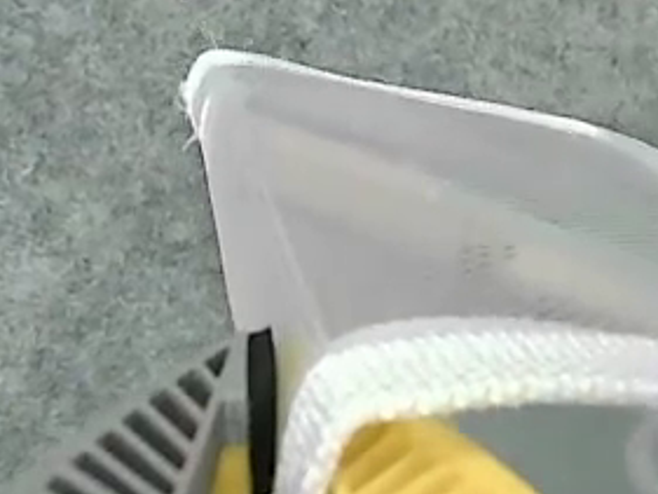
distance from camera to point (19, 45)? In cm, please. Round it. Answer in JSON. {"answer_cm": 29}
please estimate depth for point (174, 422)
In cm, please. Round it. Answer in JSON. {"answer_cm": 12}
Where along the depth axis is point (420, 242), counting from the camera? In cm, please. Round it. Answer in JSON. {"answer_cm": 28}
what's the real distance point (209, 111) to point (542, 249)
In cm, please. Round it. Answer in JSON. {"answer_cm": 10}
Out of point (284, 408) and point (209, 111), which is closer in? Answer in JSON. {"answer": "point (284, 408)"}
